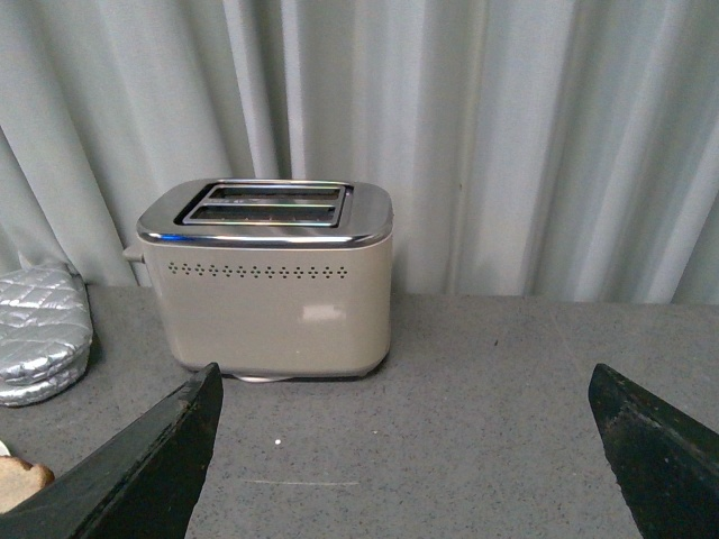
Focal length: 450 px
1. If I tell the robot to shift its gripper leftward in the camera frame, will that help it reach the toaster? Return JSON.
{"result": "yes"}
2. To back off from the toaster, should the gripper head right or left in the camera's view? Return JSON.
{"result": "right"}
